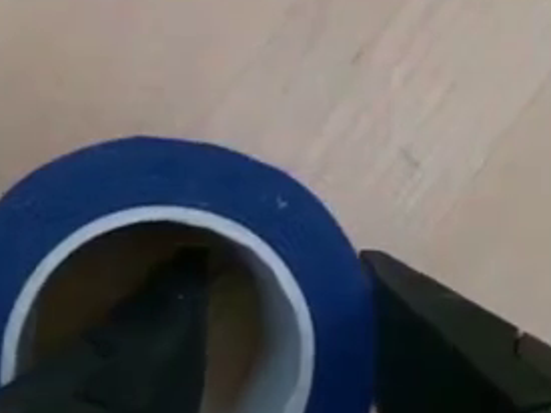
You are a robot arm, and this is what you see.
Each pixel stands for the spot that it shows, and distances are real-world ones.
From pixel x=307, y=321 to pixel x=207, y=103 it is 3.7 cm.
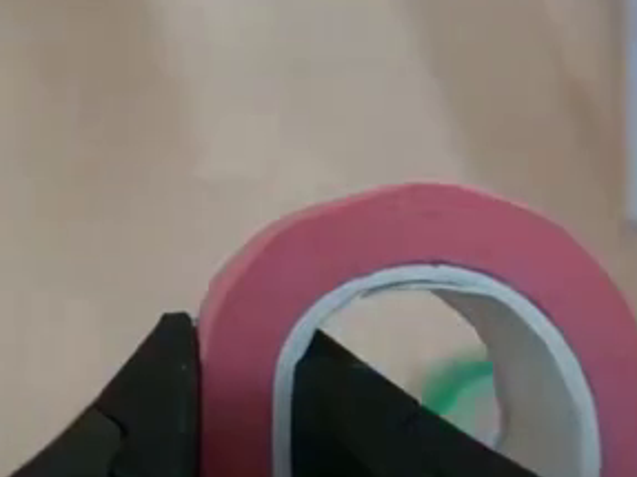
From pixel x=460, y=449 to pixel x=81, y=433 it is 3.5 cm.
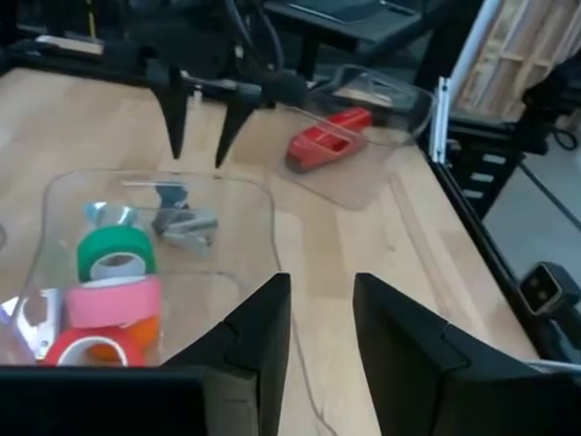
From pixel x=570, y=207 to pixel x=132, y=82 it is 291.9 cm.
